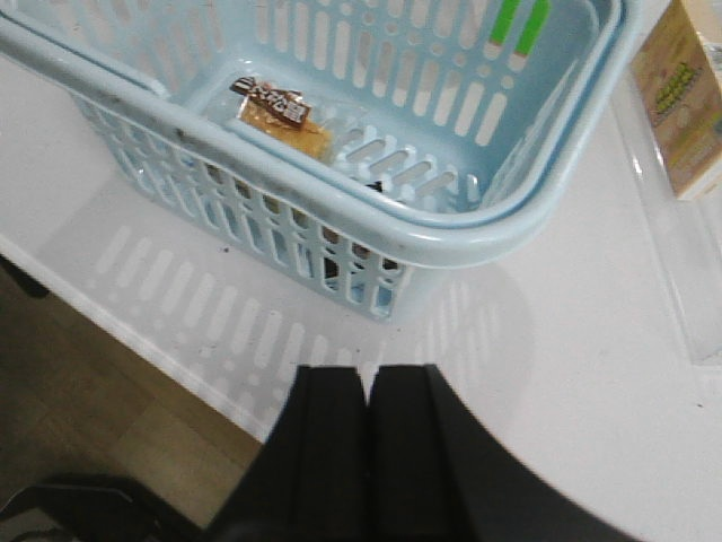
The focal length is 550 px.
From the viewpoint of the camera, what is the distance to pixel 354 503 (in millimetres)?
74

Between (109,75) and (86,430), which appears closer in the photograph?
(109,75)

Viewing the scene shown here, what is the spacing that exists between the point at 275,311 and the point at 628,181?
0.318 m

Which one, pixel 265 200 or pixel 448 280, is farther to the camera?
pixel 448 280

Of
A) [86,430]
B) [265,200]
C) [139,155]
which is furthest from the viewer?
[86,430]

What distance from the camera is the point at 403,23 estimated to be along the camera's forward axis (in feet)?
1.304

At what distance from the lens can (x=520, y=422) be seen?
14.74 inches

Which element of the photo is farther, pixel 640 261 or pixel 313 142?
pixel 640 261

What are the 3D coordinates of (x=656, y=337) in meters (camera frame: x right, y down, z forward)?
(0.219, 0.058, 0.412)

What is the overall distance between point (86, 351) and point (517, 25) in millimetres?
1150

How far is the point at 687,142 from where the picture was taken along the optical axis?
1.467 feet

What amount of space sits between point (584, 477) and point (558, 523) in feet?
1.105

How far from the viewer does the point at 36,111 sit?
0.466 meters

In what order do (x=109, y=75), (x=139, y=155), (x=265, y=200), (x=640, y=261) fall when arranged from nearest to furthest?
(x=109, y=75) → (x=265, y=200) → (x=139, y=155) → (x=640, y=261)

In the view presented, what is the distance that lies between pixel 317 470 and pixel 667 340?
1.330 ft

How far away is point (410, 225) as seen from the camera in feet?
0.729

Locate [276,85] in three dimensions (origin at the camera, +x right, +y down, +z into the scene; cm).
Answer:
(-7.0, -15.1, 48.8)

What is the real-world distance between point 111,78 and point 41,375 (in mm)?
1131

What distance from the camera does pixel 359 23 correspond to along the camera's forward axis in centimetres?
41.7

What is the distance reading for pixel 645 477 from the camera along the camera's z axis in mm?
363

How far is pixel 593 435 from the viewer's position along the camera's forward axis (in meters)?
0.374

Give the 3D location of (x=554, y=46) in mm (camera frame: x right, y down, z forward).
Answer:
(122, -130, 346)
